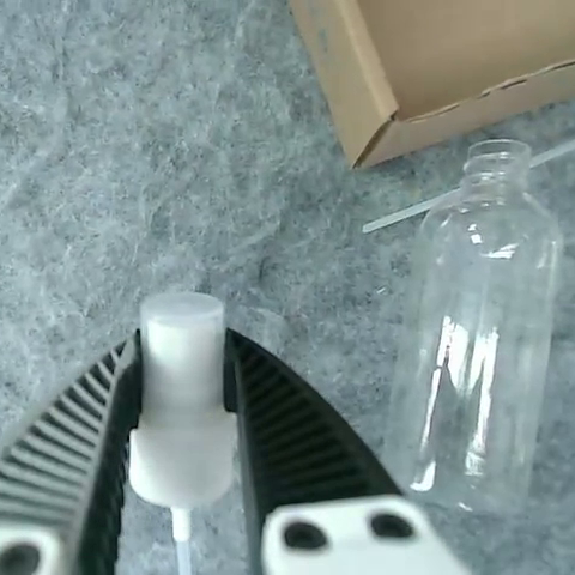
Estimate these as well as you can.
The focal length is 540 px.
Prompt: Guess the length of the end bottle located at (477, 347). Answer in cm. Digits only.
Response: 12.7

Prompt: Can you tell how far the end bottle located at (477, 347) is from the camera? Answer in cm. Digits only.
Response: 18.4

